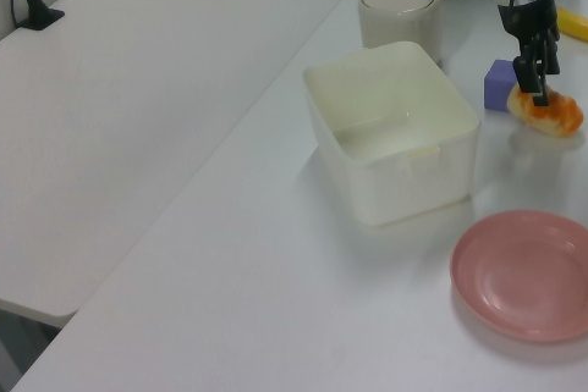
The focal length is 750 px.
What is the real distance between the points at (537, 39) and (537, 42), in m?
0.003
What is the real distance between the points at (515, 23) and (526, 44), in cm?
3.5
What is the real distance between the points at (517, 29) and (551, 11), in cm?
5.1
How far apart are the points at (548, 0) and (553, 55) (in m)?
0.138
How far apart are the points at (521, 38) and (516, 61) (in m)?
0.033
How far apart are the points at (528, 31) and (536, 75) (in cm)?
6.1
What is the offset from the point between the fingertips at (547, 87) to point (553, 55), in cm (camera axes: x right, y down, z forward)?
0.9, -4.7, 0.0
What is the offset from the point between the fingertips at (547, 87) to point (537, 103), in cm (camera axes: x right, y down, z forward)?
-2.2, 2.3, -3.6
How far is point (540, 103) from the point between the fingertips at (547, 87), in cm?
4.8
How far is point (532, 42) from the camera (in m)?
1.006
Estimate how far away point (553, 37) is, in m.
1.064
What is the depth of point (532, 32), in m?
0.996
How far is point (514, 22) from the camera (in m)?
0.996
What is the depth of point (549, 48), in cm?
109.4
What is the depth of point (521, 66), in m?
1.000
